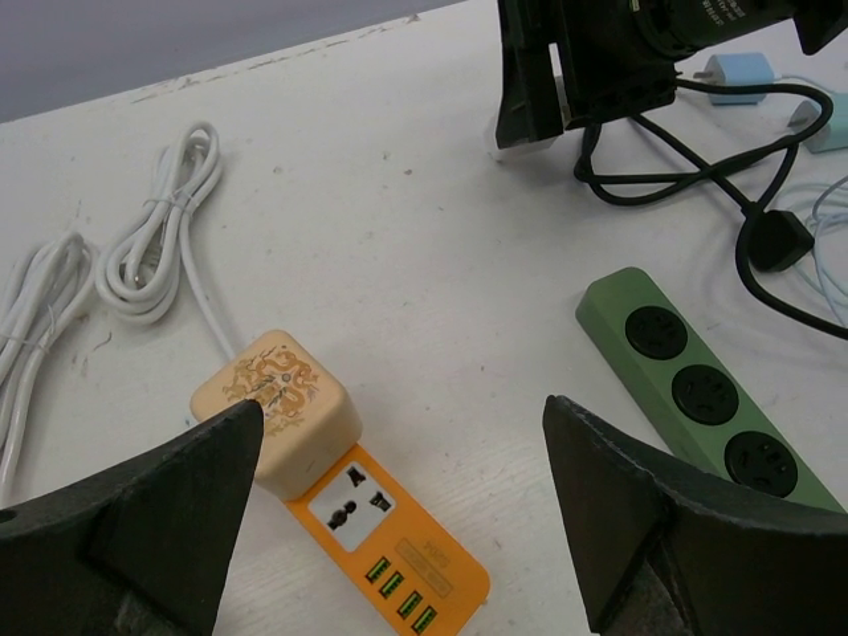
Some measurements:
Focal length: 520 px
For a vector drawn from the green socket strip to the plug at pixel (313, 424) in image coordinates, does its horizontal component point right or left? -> left
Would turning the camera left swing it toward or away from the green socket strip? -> away from
